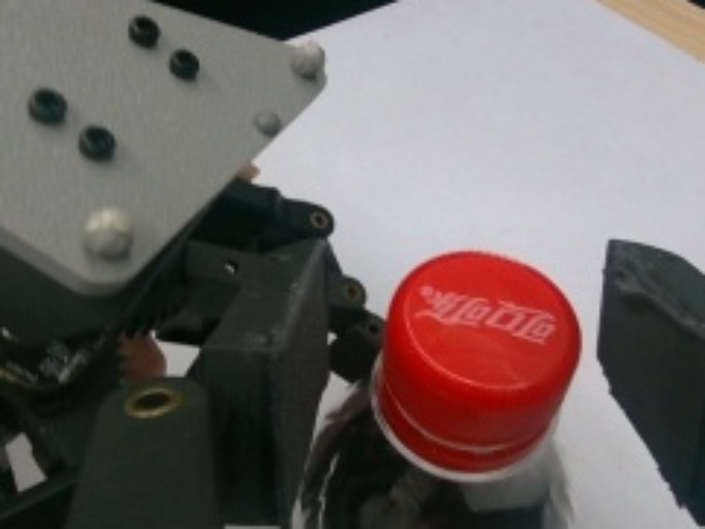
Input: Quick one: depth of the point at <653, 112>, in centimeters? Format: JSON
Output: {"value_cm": 41.3}
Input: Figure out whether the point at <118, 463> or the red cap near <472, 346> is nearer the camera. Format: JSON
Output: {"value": "point at <118, 463>"}
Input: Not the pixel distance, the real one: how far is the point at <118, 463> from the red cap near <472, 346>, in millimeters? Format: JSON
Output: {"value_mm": 55}
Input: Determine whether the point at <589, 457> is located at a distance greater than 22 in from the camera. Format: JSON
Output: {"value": false}
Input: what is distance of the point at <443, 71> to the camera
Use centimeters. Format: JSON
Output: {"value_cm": 45.9}
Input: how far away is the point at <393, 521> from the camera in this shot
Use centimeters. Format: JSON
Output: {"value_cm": 12.3}
